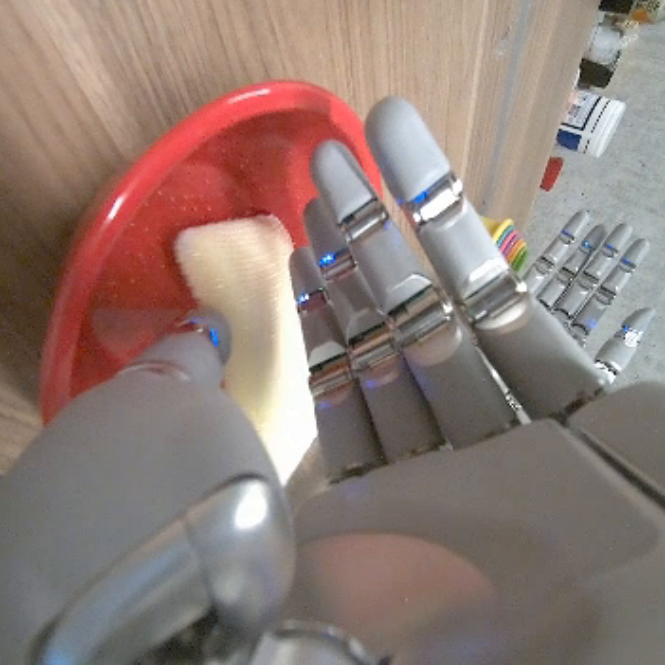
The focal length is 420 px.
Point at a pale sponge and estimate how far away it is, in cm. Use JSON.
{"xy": [233, 254], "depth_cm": 16.8}
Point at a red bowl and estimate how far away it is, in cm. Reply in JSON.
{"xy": [220, 171], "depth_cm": 16.5}
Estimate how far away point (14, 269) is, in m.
0.14
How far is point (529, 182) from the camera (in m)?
0.67
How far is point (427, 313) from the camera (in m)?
0.11
